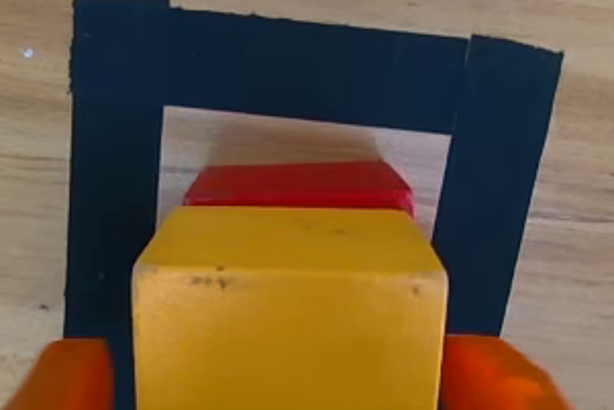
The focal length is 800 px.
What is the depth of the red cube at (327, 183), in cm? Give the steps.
Real size ≈ 4.2 cm
Endpoints: (199, 179), (407, 187)
Size in the image = √((407 − 199)² + (187 − 179)²) = 208 px
Distance = focal length × real size / size in the image = 800 × 4.2 / 208 = 16.2 cm
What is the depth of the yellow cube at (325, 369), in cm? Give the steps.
Real size ≈ 3.9 cm
Endpoints: (135, 365), (439, 372)
Size in the image = √((439 − 135)² + (372 − 365)²) = 304 px
Distance = focal length × real size / size in the image = 800 × 3.9 / 304 = 10.3 cm
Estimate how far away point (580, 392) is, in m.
0.19
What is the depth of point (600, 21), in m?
0.16
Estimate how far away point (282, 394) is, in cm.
10.4
